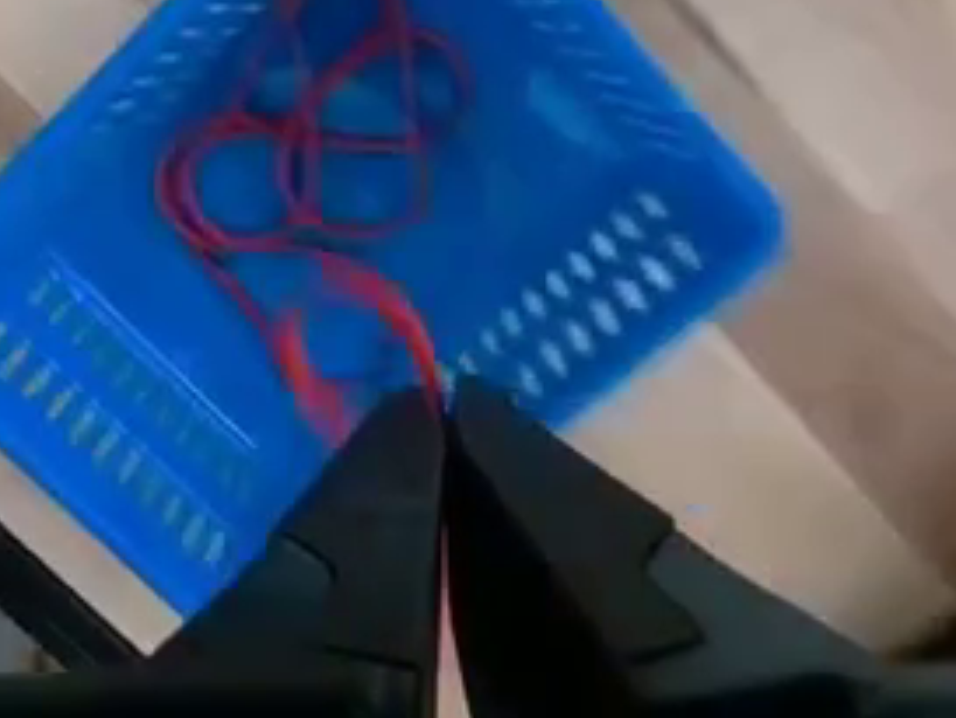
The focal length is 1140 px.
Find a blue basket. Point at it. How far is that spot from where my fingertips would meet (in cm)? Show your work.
Where the fingertips would meet: at (455, 437), depth ≈ 10.9 cm
Blue basket: at (78, 362), depth ≈ 27.3 cm
Forward = object depth - fingertip depth = 27.3 - 10.9 = 16.4 cm
Right of the fingertips ≈ -7.4 cm
Down from the fingertips ≈ 1.0 cm
Straight-line distance = √(forward² + right² + down²) = √(16.4² + (-7.4)² + 1.0²) = 18.0 cm
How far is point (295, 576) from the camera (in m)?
0.07
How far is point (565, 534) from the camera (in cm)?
7.4
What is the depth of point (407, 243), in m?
0.28
